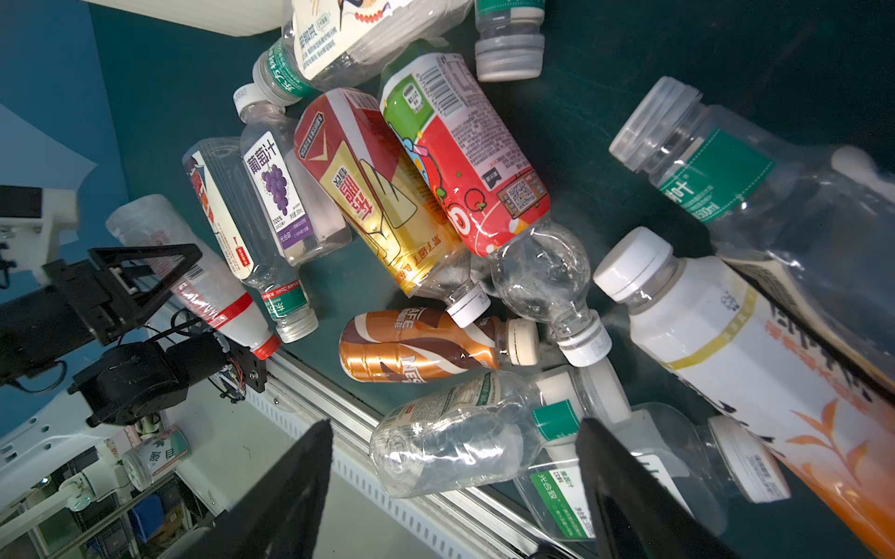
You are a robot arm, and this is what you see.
Is the white cap at (635, 259) found on the right side of the jaws from the camera's view? Return a boolean.
True
If I'm looking through this camera, how far away is the white cap at (635, 259)? Roughly is fine. Answer in a sentence.
That's 0.16 m.
In the tool frame, what's the up-or-down component of the offset to the white cap at (635, 259) from the tool axis? Roughly is fine. Answer in a sentence.
Move 0.02 m up.
